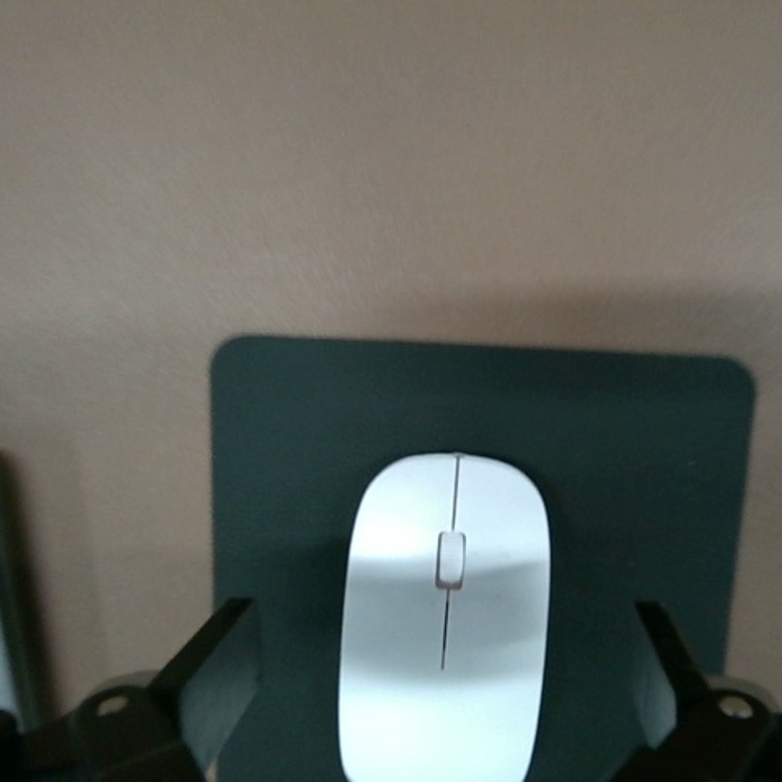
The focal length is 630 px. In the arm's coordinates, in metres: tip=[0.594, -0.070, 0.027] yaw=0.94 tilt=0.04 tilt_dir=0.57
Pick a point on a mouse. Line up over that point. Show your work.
Mouse: at (448, 611)
Spot straight below the gripper: (445, 620)
Error right in the image ≈ 0.002 m
Error up in the image ≈ 0.003 m
Image right, in the arm's axes = (cos(yaw), sin(yaw)) = (cos(0.94), sin(0.94)) = (0.590, 0.808)
Image up, in the arm's axes = (-sin(yaw), cos(yaw)) = (-0.808, 0.590)
Move = error right × image right + error up × image up = 0.002 × (0.590, 0.808) + 0.003 × (-0.808, 0.590) = (-0.001, 0.003) m
Target = tip + move = (0.594, -0.070) + (-0.001, 0.003) = (0.593, -0.067) m
Distance to move = √((-0.001)² + 0.003²) = 0.003 m
Lined up already (within 0.02 m)? 0.003 < 0.02, so yes
